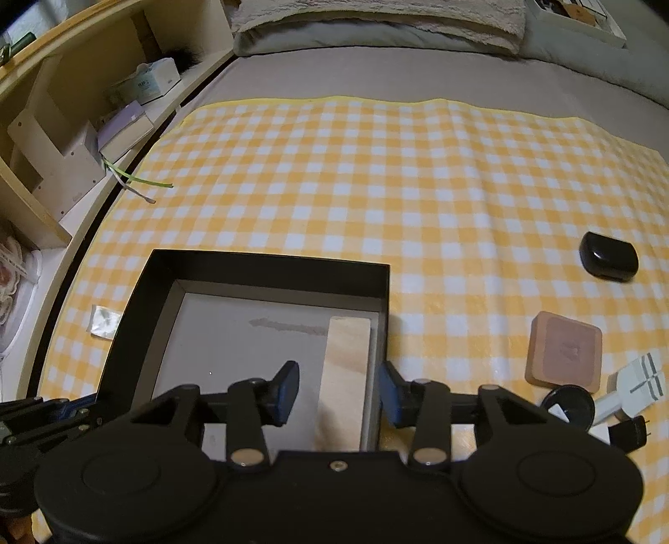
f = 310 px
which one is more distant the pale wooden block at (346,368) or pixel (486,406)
pale wooden block at (346,368)
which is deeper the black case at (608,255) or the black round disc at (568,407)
black case
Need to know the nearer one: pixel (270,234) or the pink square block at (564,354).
pink square block at (564,354)
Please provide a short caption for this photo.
Robot gripper over a checked cloth
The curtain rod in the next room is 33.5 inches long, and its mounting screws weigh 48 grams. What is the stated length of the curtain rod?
33.5 inches
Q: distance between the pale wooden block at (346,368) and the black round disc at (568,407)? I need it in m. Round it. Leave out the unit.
0.18
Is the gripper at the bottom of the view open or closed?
It is open.
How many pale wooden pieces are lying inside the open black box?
There is one pale wooden piece inside the box.
